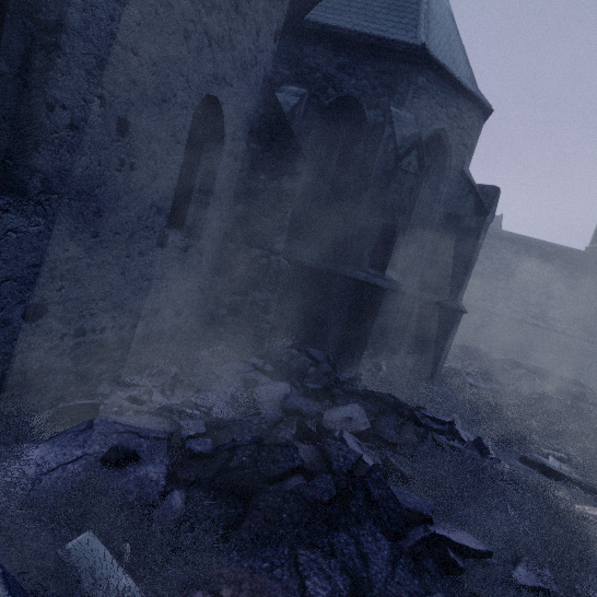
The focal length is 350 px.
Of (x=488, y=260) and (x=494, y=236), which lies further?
(x=494, y=236)

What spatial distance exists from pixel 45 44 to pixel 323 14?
25.4 feet

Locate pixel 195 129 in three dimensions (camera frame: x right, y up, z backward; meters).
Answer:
(-1.45, 2.38, -5.04)

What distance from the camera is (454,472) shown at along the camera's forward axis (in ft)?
14.1

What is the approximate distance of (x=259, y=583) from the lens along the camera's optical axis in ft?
6.61

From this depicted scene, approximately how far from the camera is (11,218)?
2.78m

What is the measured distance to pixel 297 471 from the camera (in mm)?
2866

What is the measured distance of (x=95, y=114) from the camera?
10.6 feet

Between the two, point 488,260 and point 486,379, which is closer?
point 486,379

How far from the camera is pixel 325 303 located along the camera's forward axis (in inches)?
321

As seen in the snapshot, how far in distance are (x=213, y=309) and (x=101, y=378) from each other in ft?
8.27

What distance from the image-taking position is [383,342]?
29.8ft

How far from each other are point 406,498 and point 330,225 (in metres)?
6.72

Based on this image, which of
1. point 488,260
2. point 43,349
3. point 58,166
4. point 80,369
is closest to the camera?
point 58,166

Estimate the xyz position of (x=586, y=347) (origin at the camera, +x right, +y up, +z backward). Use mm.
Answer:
(16845, -2863, -19989)

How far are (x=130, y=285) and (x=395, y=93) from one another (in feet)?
24.3

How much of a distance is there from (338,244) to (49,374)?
6.46 metres

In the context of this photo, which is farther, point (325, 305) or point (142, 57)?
point (325, 305)

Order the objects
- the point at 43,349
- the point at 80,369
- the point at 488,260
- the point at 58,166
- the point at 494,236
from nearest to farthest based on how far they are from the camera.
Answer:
the point at 58,166, the point at 43,349, the point at 80,369, the point at 488,260, the point at 494,236

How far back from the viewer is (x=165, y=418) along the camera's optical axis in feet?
12.3

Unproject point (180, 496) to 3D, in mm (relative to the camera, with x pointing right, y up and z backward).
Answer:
(-862, -1462, -2555)

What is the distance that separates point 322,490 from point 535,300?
79.0 feet

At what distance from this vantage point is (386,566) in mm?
2393
